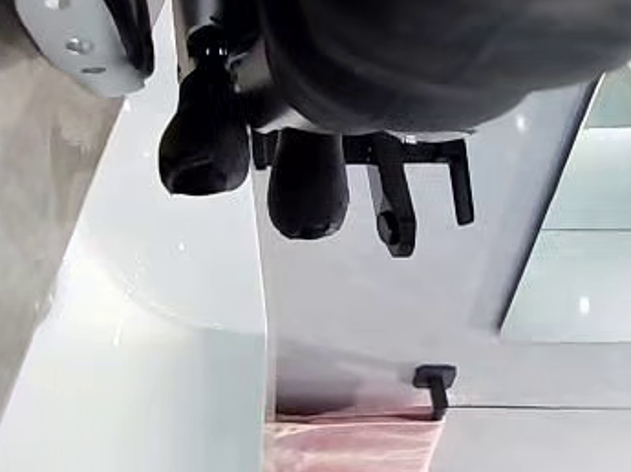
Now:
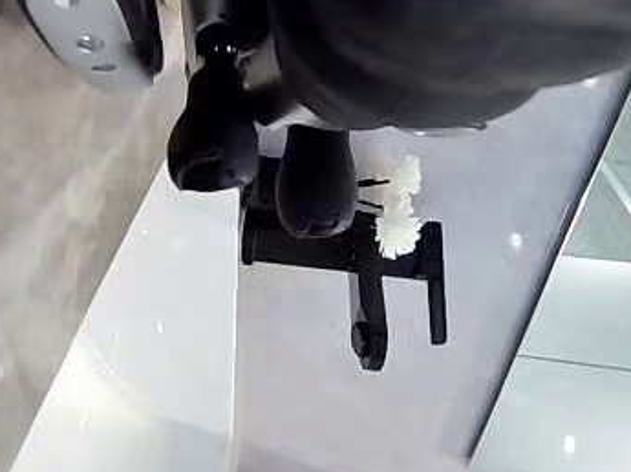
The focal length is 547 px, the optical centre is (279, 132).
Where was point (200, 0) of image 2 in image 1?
on the gripper
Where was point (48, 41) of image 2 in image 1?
moved
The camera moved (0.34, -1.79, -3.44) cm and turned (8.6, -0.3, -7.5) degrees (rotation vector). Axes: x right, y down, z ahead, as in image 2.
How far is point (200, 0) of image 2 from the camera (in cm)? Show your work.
Same point in image 1: it moves with the camera, so can't triangulate
Depth ≈ 10.2 cm
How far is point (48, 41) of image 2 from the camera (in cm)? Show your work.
Same point in image 1: it moved, so can't triangulate
Depth ≈ 9.9 cm
